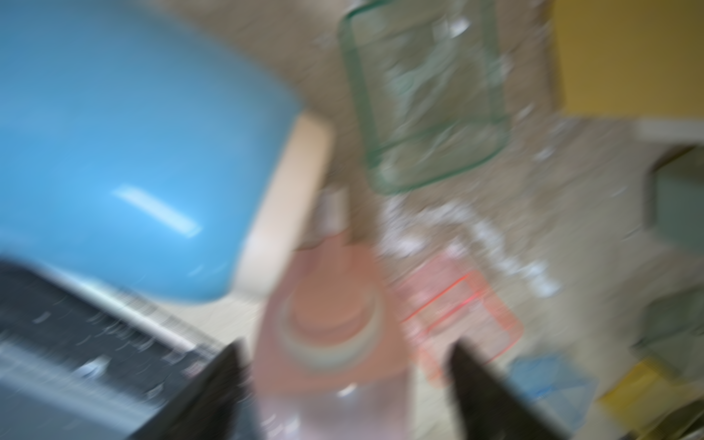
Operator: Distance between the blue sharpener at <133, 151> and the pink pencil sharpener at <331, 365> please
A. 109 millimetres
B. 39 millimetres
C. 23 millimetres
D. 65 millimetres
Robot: D. 65 millimetres
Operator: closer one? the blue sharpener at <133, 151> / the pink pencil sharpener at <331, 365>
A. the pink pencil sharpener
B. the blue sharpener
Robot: B. the blue sharpener
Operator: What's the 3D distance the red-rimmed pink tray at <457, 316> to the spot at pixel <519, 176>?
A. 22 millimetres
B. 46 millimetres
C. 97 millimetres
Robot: C. 97 millimetres
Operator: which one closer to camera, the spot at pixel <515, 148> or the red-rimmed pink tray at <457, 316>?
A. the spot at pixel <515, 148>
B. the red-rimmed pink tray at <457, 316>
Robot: A. the spot at pixel <515, 148>
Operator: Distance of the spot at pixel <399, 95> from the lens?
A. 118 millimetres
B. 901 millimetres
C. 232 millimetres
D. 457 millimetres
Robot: A. 118 millimetres
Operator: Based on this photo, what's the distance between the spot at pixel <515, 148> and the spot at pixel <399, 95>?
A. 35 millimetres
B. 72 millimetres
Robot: B. 72 millimetres
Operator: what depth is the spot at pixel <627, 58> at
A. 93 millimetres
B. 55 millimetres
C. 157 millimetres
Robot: A. 93 millimetres
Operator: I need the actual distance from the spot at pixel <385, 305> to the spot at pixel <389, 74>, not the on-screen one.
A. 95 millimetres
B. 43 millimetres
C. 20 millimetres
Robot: A. 95 millimetres
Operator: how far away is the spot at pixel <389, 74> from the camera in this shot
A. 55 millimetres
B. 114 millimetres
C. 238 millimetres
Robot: B. 114 millimetres
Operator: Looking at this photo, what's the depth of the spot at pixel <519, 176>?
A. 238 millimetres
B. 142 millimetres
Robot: B. 142 millimetres
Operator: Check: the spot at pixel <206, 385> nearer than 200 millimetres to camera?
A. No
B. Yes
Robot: B. Yes
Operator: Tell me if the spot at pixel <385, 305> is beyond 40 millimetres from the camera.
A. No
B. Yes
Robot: B. Yes
